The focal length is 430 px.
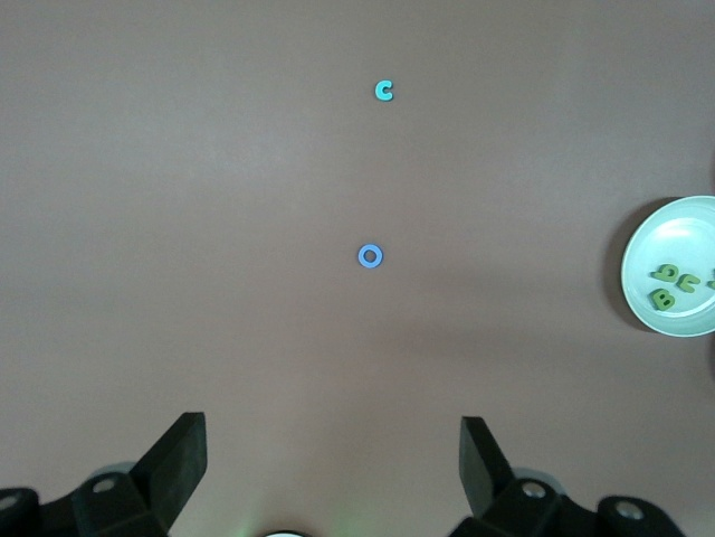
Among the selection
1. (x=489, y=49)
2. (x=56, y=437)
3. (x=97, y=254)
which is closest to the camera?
(x=489, y=49)

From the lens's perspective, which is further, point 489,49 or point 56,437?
point 56,437

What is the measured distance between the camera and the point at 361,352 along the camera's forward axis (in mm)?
635

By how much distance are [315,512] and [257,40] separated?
0.692 metres

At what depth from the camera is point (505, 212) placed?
0.604 meters

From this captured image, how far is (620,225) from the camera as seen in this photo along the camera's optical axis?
609 mm

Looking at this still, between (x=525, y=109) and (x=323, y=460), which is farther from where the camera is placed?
(x=323, y=460)

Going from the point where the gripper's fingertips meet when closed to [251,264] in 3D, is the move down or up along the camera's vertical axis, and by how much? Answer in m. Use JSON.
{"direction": "up", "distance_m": 0.075}

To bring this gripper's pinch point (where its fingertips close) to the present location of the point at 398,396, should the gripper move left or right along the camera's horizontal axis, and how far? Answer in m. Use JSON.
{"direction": "right", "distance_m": 0.066}

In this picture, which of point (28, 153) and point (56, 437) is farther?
point (56, 437)

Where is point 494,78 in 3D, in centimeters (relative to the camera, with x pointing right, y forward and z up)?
(17.8, 57.5, 25.9)

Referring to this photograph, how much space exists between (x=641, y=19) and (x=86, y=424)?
967 millimetres

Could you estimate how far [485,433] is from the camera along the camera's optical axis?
0.439 ft

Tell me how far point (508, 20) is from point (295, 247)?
1.357 ft

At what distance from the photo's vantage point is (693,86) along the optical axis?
579 millimetres

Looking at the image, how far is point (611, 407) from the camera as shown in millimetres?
653

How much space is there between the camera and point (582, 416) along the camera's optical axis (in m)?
0.655

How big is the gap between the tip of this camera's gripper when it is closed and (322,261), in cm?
45.7

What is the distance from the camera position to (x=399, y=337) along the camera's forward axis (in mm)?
631

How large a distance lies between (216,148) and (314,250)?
19.1cm

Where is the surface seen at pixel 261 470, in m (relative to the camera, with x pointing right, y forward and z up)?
(-0.152, 0.663, -0.303)

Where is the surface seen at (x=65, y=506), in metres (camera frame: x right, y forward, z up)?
(-0.071, 0.103, -0.056)

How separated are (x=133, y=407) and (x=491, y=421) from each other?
53.9cm

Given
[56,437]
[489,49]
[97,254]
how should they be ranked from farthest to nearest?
[56,437] → [97,254] → [489,49]

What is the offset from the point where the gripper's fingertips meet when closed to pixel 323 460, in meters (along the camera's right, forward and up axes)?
(-0.047, 0.497, -0.224)

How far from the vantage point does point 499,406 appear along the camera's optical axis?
2.132ft

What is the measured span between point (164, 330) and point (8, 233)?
25.2 cm
